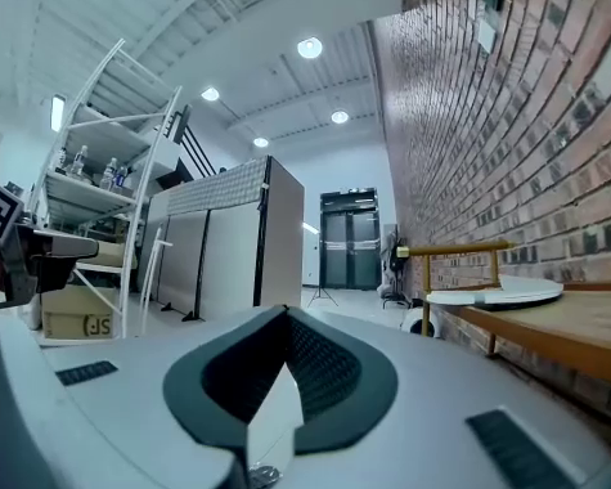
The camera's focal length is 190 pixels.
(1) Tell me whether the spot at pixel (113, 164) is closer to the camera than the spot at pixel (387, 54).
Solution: Yep
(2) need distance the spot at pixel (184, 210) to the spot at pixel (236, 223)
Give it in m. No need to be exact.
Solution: They're about 1.1 metres apart.
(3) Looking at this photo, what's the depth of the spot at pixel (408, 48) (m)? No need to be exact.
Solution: About 1.0 metres from the camera.
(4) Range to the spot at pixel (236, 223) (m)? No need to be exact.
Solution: About 1.9 metres.
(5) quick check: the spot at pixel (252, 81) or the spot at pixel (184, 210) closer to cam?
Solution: The spot at pixel (184, 210) is closest.
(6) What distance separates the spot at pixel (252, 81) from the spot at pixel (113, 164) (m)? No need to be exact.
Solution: That's roughly 5.4 metres.
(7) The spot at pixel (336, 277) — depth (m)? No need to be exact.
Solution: Somewhere near 5.9 metres.
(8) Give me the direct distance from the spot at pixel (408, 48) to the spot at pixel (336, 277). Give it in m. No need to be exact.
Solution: approx 5.5 metres
